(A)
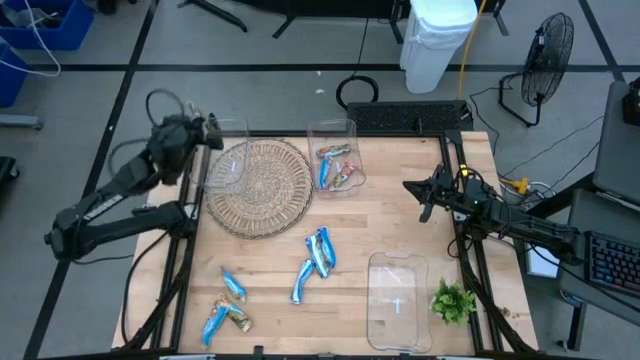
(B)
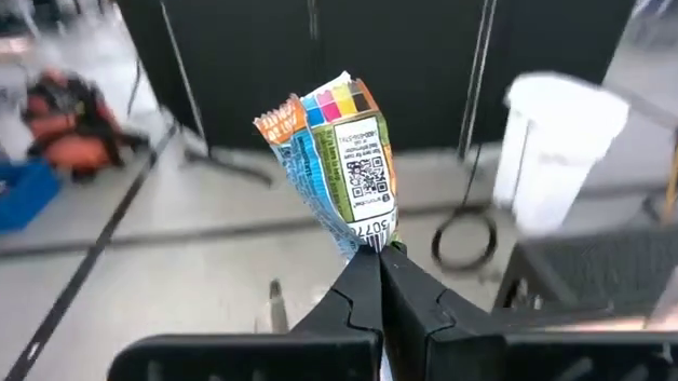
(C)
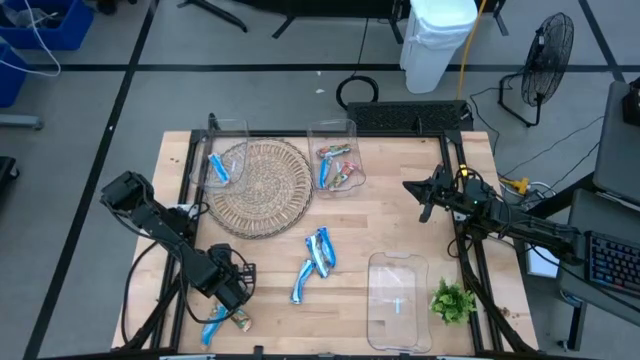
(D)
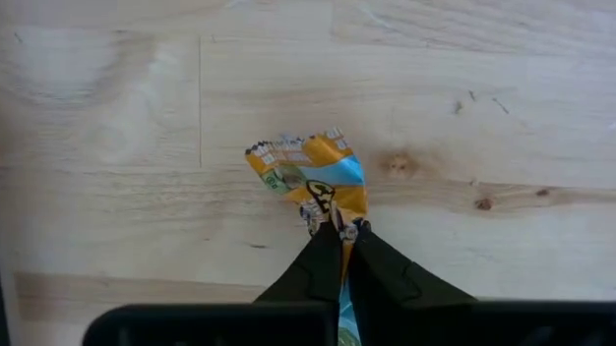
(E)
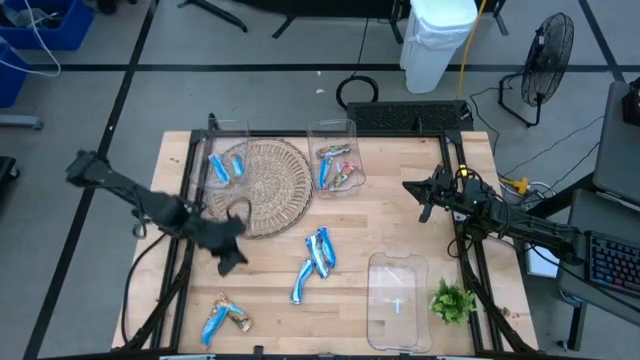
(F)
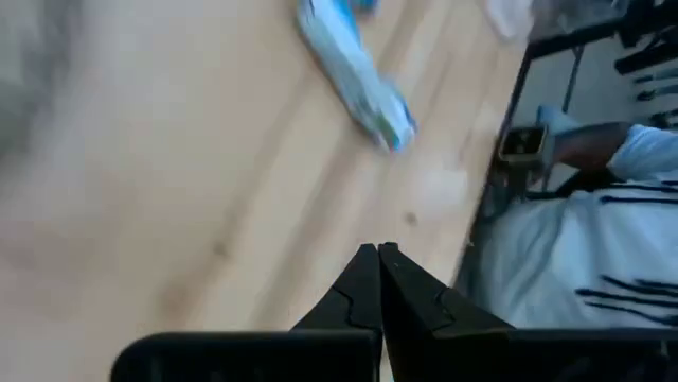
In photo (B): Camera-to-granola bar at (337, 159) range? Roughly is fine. 0.1 metres
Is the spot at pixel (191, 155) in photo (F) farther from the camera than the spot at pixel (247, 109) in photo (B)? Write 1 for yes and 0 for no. 0
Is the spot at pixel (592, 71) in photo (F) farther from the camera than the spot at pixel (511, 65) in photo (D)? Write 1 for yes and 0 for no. 1
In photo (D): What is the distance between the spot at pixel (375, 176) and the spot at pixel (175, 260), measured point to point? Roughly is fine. 0.1 metres
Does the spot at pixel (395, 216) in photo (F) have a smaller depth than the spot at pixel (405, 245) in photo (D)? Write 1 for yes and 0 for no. 0
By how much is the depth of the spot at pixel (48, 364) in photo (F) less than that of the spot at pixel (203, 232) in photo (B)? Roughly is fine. 1.6 metres
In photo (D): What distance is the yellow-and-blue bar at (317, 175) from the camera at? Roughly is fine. 0.1 metres
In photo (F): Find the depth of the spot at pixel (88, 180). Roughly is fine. 0.2 metres
